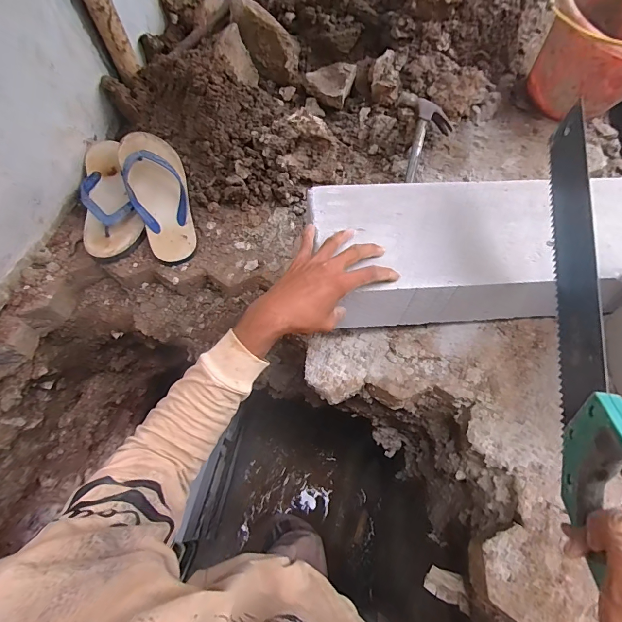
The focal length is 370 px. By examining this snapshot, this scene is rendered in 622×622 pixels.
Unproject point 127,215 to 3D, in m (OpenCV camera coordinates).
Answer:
(-0.343, -0.180, 0.688)

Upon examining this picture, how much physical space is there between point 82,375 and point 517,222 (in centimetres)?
91.2

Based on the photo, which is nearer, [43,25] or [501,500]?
[501,500]

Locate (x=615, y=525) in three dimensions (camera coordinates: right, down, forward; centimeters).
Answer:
(22.5, 15.8, 27.2)

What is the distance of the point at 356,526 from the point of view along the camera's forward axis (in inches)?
56.56

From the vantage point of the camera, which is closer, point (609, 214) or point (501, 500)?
point (501, 500)

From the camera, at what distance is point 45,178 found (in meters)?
0.663

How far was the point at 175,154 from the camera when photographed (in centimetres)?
70.6

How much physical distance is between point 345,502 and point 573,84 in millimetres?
1471

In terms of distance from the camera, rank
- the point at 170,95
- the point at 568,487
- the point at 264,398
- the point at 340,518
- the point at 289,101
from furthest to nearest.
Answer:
the point at 264,398 > the point at 340,518 > the point at 289,101 > the point at 170,95 > the point at 568,487

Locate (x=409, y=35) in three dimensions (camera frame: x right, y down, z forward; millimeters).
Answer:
(218, -611, 815)

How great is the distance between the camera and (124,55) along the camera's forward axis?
0.732 metres

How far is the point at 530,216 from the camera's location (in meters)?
0.546

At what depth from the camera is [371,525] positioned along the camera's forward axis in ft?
4.799

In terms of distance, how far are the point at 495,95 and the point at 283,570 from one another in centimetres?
96.8

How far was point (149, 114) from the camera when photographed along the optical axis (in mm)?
741

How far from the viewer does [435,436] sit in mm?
631

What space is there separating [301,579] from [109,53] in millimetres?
963

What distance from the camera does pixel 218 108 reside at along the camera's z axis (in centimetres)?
69.7

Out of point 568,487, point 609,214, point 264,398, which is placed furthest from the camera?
point 264,398

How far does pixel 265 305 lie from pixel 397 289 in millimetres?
176

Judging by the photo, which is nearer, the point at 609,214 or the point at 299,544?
the point at 609,214

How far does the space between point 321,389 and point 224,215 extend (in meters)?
0.389
